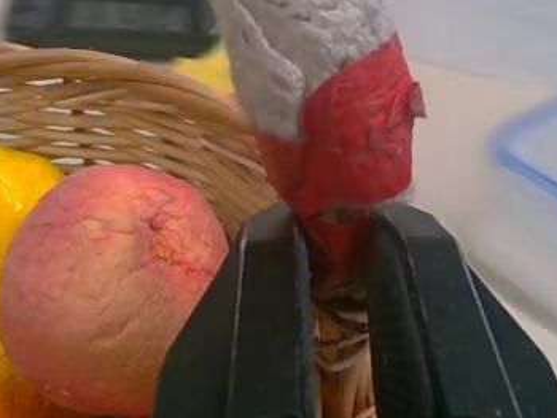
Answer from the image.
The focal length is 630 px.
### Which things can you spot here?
Gripper fingers, wicker basket, pinkish-red fruit, yellow item, red-and-white object

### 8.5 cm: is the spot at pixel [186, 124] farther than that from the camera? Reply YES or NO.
YES

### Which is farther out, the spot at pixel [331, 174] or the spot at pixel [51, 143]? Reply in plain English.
I think the spot at pixel [51, 143].

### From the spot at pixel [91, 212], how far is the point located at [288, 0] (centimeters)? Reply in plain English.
It's about 8.9 cm.

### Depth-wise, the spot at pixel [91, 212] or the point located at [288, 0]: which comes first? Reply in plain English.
Looks like the point located at [288, 0].

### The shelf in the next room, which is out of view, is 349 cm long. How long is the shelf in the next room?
349 cm

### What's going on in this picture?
Dark gripper fingers are closed around a red and greyish-white object beside a wicker basket holding a round pinkish-red fruit and something yellow.

